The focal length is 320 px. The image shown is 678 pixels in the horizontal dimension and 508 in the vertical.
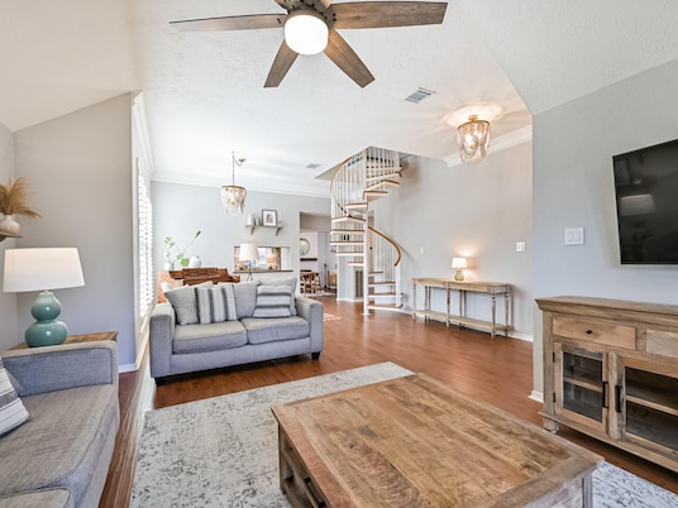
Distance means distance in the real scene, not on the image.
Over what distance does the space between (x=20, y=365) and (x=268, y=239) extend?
5.60m

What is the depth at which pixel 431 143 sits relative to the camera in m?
4.53

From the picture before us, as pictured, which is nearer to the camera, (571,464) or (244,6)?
(571,464)

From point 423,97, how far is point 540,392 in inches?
114

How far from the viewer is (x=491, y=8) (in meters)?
2.06

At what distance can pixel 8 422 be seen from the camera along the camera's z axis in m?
1.23

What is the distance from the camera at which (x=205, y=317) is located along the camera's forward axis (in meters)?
3.32

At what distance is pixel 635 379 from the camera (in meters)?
1.71

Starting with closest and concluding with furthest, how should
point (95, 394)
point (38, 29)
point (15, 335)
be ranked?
point (95, 394)
point (38, 29)
point (15, 335)

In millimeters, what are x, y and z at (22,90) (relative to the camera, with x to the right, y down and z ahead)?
(-2328, -1205, 2332)

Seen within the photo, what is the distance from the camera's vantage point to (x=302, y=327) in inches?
133

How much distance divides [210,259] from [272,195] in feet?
6.40

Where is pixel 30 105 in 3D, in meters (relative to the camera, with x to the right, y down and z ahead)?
(-2.44, -1.18, 2.51)

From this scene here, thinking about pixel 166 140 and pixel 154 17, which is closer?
pixel 154 17

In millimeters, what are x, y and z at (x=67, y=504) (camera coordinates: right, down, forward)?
(-799, 741, 937)

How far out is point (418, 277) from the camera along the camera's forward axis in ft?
19.6

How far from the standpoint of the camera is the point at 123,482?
1.64 meters

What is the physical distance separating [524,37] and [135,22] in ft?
8.85

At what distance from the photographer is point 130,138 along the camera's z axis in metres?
3.09

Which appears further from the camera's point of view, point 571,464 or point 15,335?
point 15,335

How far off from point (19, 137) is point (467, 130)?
4280 mm

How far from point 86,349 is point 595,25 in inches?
137

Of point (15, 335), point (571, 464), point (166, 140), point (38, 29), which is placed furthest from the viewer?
point (166, 140)
